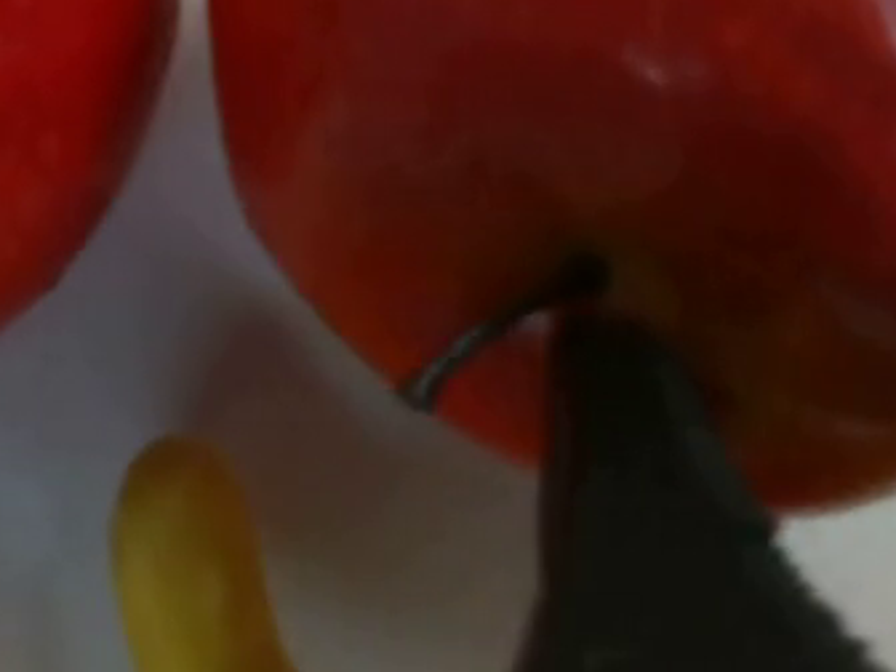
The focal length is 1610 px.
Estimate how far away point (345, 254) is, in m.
0.12
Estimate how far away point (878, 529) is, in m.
0.16
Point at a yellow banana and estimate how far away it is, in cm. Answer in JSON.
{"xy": [212, 660], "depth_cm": 15.4}
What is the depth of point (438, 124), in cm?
10.8
